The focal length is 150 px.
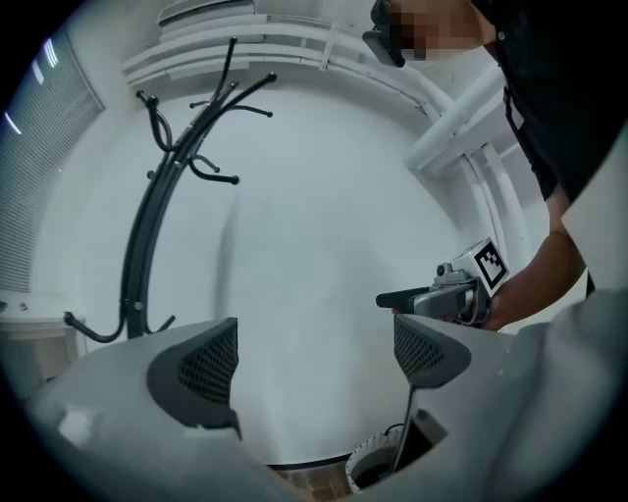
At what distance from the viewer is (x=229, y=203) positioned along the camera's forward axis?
61.3 centimetres

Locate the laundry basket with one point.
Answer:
(377, 469)

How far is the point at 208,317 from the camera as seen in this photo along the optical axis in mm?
490

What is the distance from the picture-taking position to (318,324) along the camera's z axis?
58.5cm

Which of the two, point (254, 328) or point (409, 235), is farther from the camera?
point (409, 235)

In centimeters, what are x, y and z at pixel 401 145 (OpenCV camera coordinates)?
(72.3, -84.8, 99.9)

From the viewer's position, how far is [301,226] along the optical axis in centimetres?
66.2

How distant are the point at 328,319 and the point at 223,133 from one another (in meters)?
1.190

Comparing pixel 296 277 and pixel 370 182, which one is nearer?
pixel 296 277

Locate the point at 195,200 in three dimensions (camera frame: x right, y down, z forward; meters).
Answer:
(-0.572, -0.219, 0.579)

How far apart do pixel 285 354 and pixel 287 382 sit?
142 millimetres

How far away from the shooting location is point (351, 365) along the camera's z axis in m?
0.571

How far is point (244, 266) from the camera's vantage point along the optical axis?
57.2 centimetres

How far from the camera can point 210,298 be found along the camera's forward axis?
51.0cm

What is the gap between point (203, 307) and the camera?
494 millimetres

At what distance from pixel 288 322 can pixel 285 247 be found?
0.313m

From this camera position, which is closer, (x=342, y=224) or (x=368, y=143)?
(x=342, y=224)

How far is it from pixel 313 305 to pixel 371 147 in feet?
3.518
